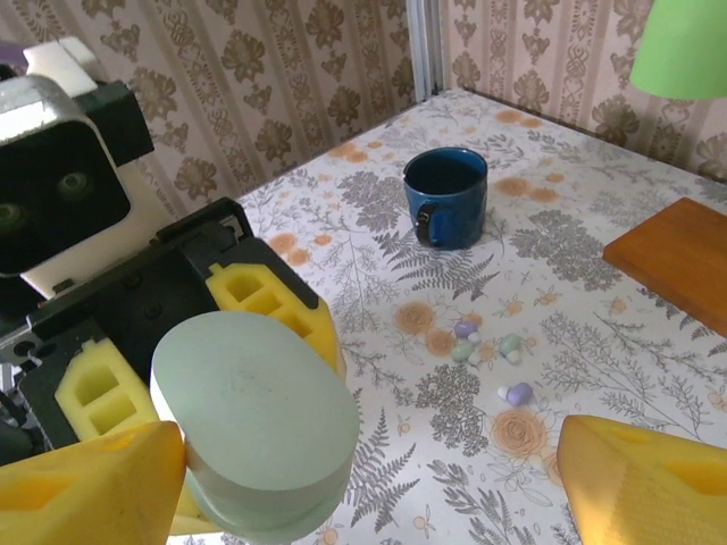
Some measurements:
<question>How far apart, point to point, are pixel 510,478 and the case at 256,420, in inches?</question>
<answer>11.5 in</answer>
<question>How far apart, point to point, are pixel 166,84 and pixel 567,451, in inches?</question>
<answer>26.5 in</answer>
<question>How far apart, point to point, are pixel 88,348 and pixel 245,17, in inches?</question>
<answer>24.5 in</answer>
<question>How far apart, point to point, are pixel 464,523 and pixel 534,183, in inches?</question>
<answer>16.2 in</answer>
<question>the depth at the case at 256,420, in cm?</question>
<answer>10.1 cm</answer>
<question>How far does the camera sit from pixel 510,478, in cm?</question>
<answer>33.1 cm</answer>
